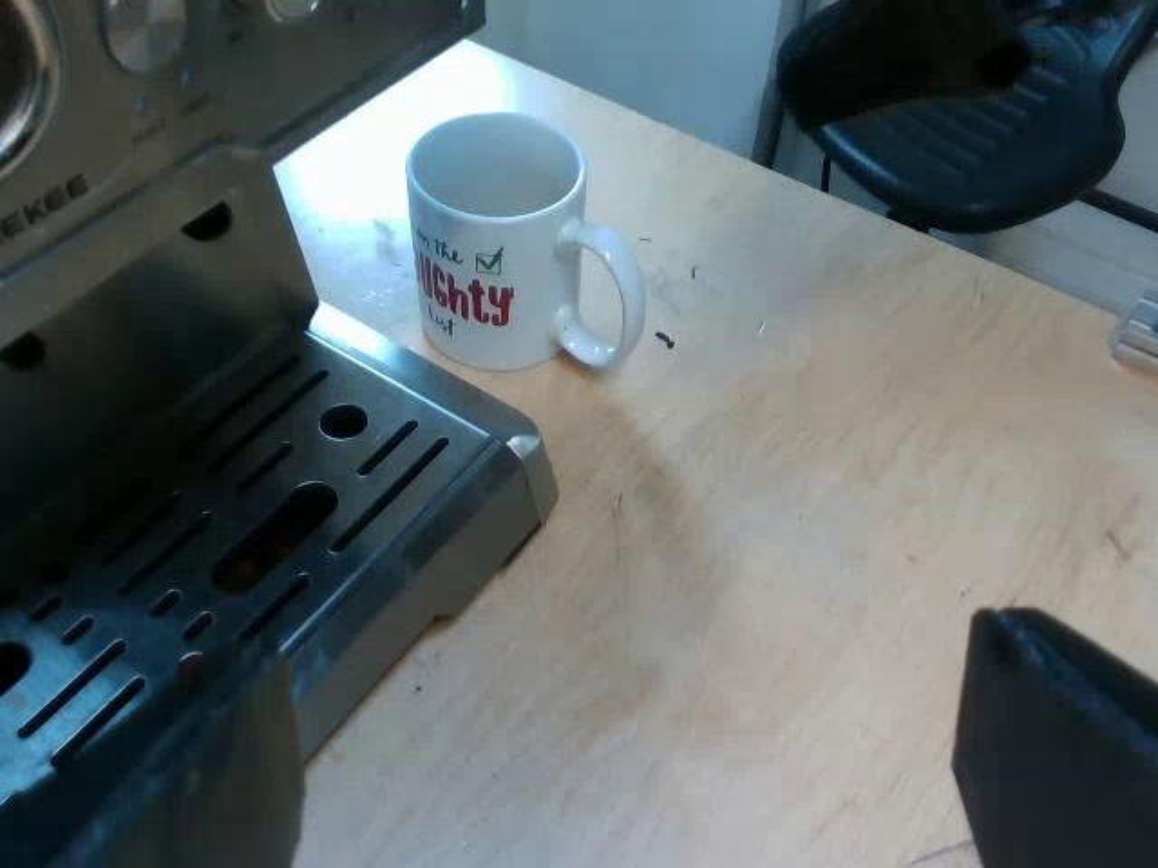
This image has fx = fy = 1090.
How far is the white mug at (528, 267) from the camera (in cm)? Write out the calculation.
True size ≈ 11.7 cm
Opposite edges: (514, 114), (538, 363)
Size in the image = √((538 − 514)² + (363 − 114)²) = 250 px
Distance from the camera = focal length × true size / size in the image = 1090 × 11.7 / 250 = 51.0 cm
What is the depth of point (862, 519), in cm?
49.5
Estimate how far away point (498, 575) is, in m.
0.464
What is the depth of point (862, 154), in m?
1.010
